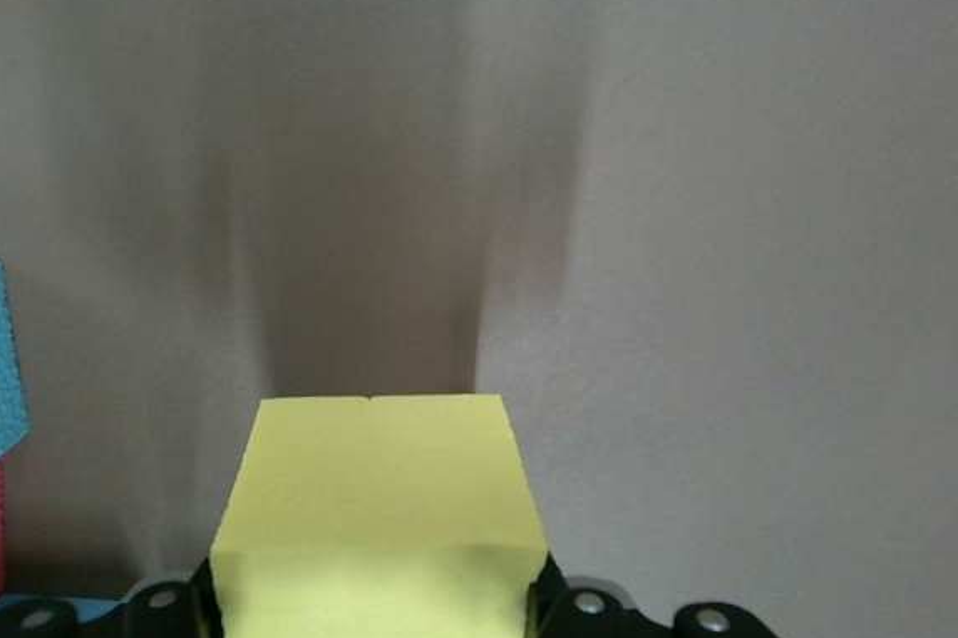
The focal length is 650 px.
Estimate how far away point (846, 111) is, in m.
0.177
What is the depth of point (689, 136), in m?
0.180
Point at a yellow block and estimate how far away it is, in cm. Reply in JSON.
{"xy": [379, 551], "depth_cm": 11.1}
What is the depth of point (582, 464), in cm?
21.5
